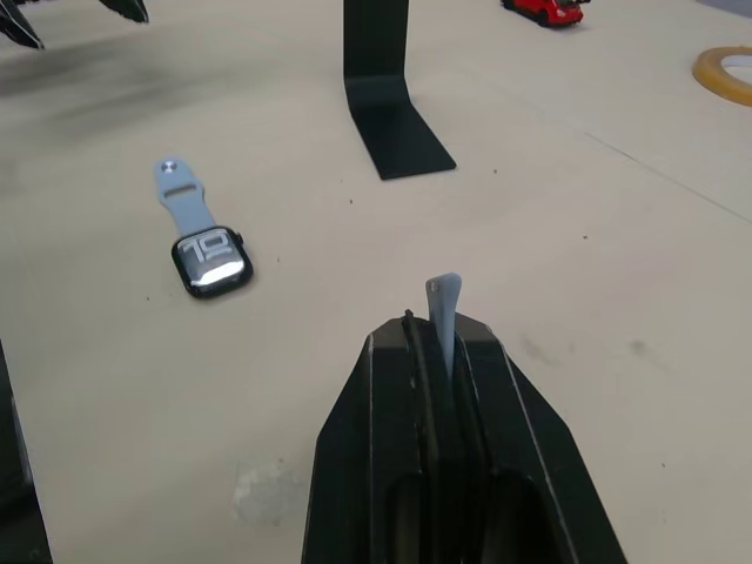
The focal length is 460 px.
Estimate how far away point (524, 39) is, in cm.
49.9
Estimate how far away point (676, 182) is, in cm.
32.0
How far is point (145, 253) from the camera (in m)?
0.26
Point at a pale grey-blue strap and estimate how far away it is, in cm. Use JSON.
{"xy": [179, 188], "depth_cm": 30.0}
